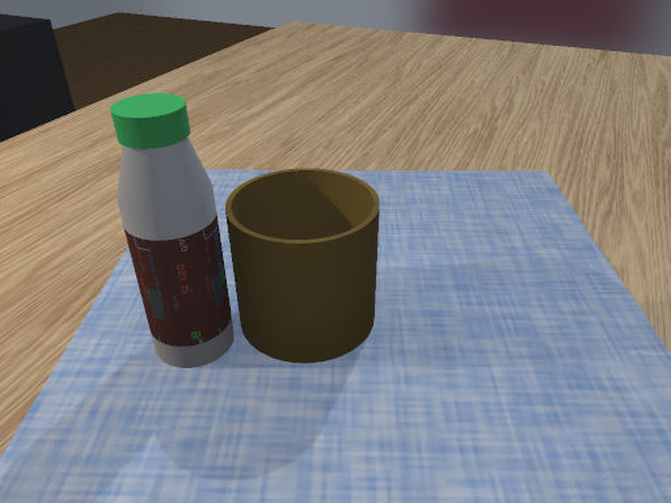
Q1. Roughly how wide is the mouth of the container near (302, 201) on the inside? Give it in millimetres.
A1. Around 71mm

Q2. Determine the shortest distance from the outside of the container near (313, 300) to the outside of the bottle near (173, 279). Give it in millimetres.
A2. Around 4mm

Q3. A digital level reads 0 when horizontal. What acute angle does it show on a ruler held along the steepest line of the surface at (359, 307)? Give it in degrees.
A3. Around 90 degrees

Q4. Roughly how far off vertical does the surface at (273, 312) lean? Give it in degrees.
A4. Around 0 degrees

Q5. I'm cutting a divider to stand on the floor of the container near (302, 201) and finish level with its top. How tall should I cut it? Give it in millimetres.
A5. Around 67mm

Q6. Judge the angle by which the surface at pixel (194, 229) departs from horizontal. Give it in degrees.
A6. Around 89 degrees

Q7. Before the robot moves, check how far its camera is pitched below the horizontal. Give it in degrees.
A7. Around 34 degrees

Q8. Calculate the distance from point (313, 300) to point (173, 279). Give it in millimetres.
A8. Around 65mm

